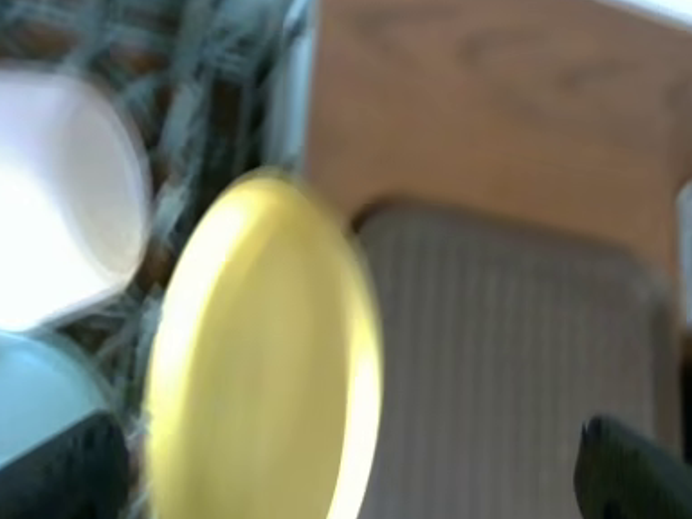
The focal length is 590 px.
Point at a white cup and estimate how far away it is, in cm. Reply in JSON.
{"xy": [26, 184], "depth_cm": 21.9}
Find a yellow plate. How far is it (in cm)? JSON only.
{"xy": [262, 409], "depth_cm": 26.8}
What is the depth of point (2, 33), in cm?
33.7
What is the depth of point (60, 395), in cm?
24.6
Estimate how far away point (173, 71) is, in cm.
36.9
